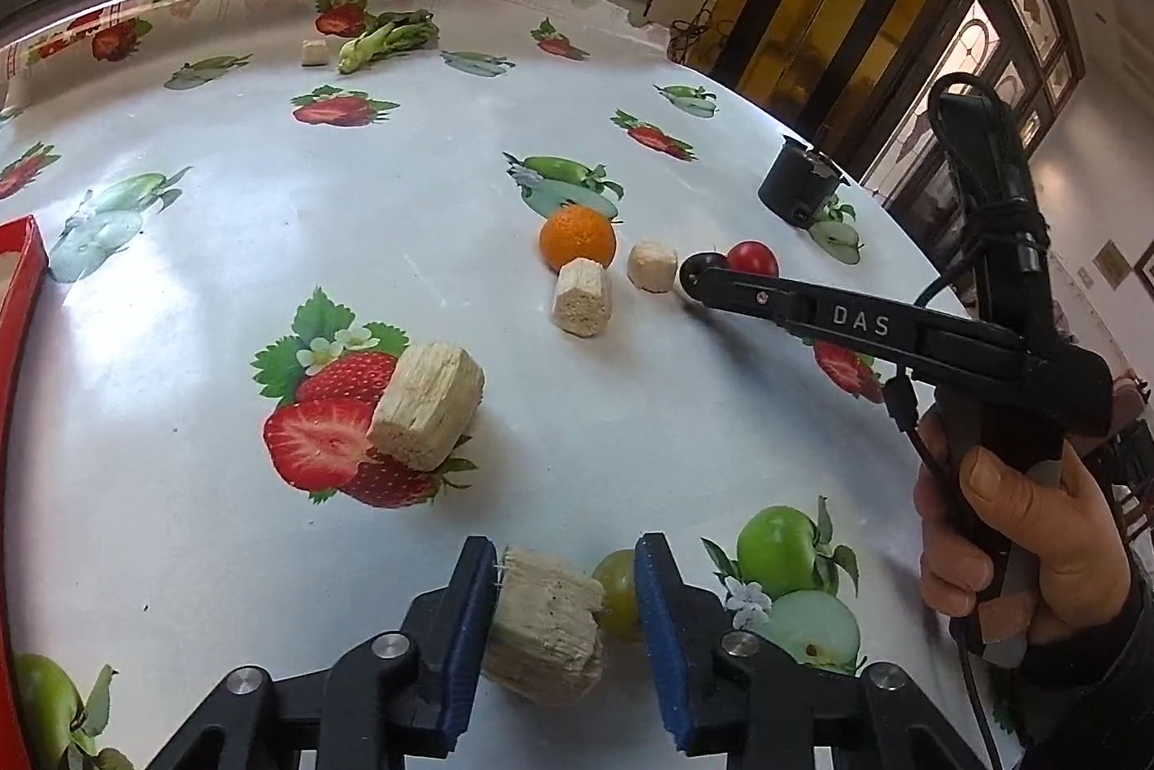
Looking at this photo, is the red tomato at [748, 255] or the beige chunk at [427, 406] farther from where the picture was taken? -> The red tomato
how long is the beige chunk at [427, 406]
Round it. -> Approximately 0.04 meters
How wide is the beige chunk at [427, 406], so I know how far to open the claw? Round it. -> Approximately 0.03 meters
